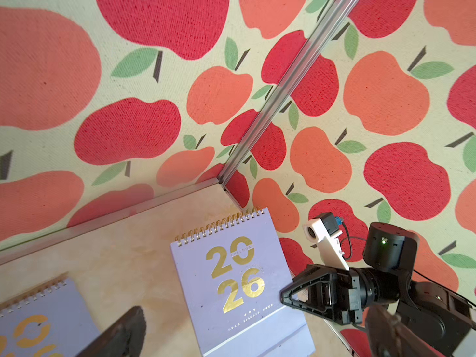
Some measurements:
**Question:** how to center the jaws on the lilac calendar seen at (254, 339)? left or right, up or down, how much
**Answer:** 4 millimetres right, 203 millimetres down

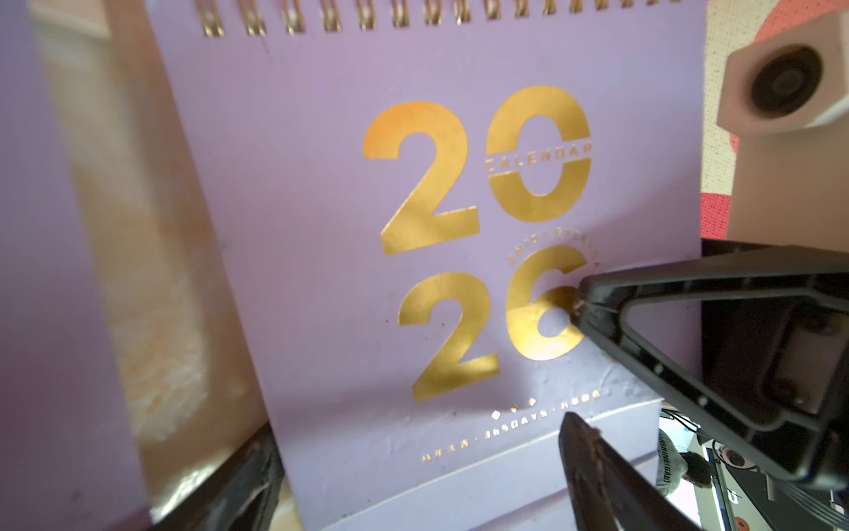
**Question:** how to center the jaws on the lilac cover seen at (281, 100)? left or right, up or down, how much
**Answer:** 31 millimetres left, 88 millimetres up

